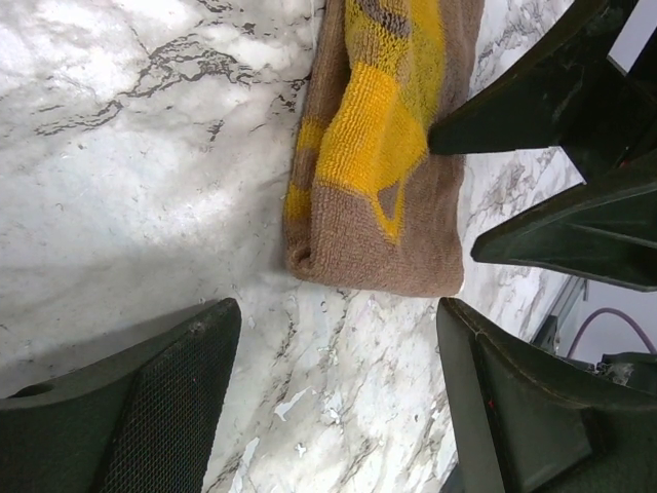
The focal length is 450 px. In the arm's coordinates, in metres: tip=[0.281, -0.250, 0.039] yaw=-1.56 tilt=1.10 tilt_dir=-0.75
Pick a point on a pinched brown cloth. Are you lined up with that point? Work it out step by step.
Pinched brown cloth: at (371, 200)
Where the gripper would land if lowered straight down: (271, 293)
Error right in the image ≈ 0.027 m
Error up in the image ≈ 0.034 m
Image right, in the arm's axes = (cos(yaw), sin(yaw)) = (cos(-1.56), sin(-1.56)) = (0.011, -1.000)
Image up, in the arm's axes = (-sin(yaw), cos(yaw)) = (1.000, 0.011)
Move = error right × image right + error up × image up = 0.027 × (0.011, -1.000) + 0.034 × (1.000, 0.011) = (0.034, -0.027) m
Goal = tip + move = (0.281, -0.250) + (0.034, -0.027) = (0.315, -0.277) m
Distance to move = √(0.034² + (-0.027)²) = 0.043 m
Lined up (within 0.02 m)? 0.043 ≥ 0.02, so no
